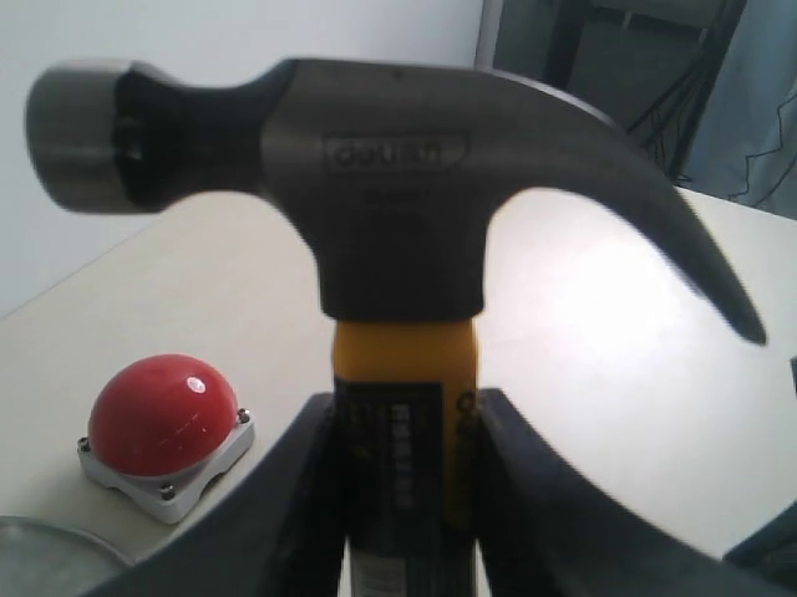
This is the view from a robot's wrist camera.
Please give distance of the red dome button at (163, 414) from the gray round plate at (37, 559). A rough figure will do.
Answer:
10 cm
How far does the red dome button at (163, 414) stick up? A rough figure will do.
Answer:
7 cm
